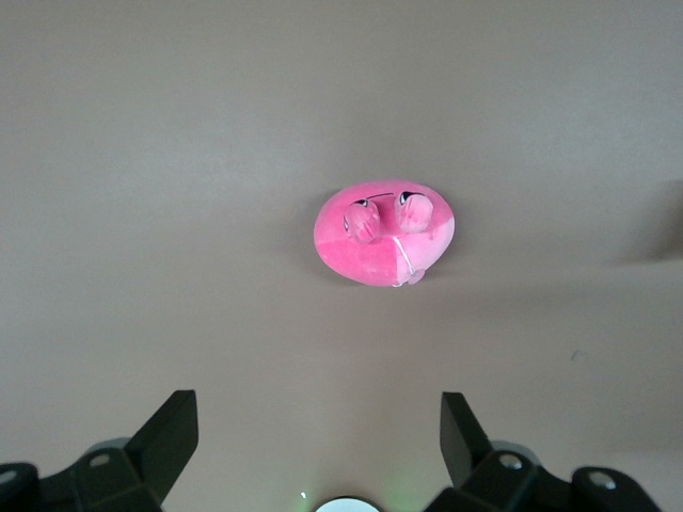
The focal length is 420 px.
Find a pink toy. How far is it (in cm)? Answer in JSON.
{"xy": [380, 232], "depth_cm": 50.3}
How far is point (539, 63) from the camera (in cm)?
59.6
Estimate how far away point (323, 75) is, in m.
0.618
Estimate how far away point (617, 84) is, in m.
0.594
